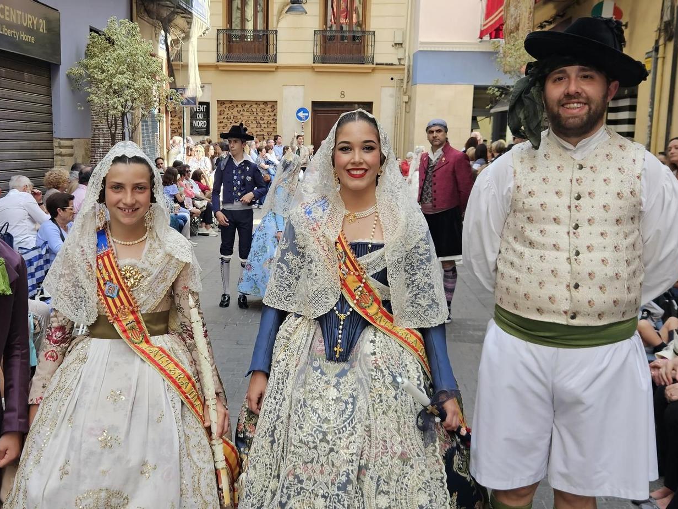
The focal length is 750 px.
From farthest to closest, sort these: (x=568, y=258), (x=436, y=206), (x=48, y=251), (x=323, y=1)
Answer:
1. (x=323, y=1)
2. (x=436, y=206)
3. (x=48, y=251)
4. (x=568, y=258)

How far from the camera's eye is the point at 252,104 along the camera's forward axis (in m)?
30.1

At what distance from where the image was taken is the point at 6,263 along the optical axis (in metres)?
2.81

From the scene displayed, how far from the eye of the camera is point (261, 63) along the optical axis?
29.5m

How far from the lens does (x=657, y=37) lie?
9959 millimetres

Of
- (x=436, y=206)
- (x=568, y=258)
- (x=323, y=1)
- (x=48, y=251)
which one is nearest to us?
(x=568, y=258)

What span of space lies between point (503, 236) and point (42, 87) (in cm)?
1184

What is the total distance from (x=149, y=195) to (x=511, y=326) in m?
1.51

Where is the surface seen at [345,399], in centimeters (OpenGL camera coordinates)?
(2, -54, -278)

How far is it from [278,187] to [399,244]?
439cm

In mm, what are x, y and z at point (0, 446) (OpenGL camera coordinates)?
(-1265, -716, -2746)

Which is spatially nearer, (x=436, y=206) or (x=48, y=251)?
(x=48, y=251)

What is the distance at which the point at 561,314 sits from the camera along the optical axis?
266cm

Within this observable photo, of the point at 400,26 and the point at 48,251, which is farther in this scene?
the point at 400,26

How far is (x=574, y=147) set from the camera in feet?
9.04

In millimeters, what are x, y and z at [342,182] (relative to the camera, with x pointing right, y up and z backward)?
(13, 290, -3025)

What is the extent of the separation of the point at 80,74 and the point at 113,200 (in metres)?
11.8

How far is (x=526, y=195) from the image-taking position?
2.72 meters

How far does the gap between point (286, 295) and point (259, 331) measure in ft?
0.60

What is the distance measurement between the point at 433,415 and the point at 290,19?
1116 inches

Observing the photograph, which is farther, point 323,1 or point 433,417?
point 323,1

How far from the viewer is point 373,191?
3.09 metres

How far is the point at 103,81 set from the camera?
1371 cm
